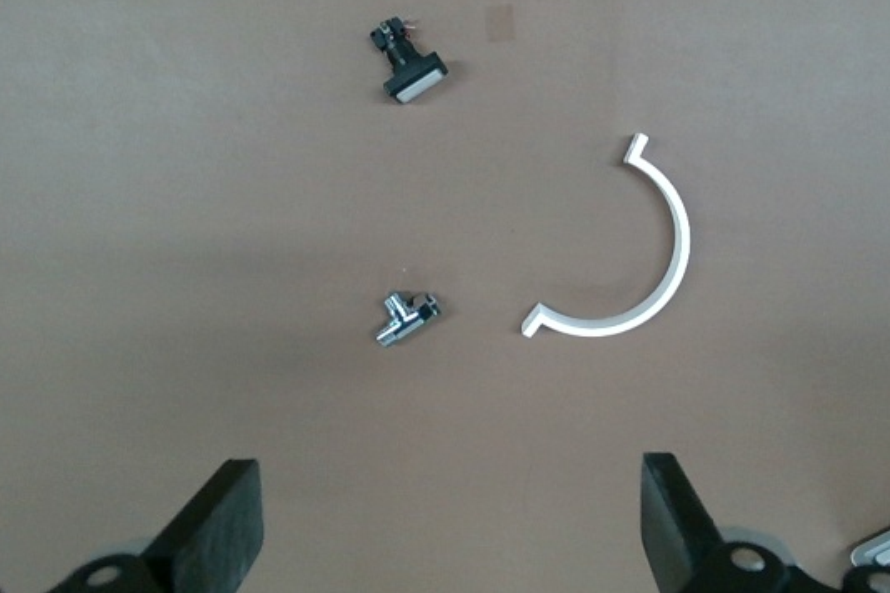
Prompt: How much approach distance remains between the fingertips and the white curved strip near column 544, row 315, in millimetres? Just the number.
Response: 381

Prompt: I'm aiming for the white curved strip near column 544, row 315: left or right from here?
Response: right

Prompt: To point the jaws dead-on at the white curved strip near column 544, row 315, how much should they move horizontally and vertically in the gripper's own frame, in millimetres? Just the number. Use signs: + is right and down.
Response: [51, 46]

